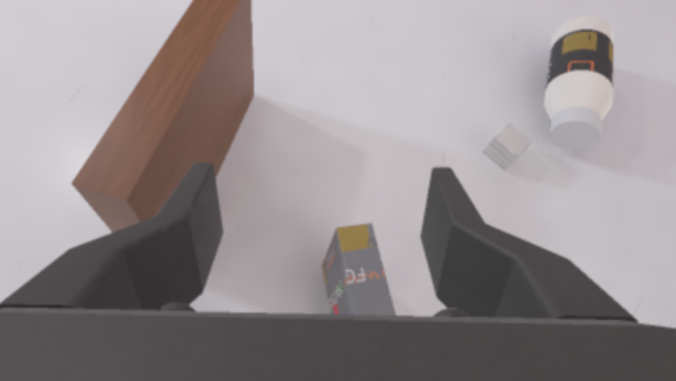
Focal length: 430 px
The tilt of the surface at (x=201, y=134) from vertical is 0°.
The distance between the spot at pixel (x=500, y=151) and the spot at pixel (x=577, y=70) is 8.1 cm.
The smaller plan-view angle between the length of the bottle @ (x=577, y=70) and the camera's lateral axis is 70°.
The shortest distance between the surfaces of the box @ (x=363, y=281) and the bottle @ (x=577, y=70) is 16.6 cm.
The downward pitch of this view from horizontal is 62°.
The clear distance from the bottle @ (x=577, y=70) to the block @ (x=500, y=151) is 1.9 cm.
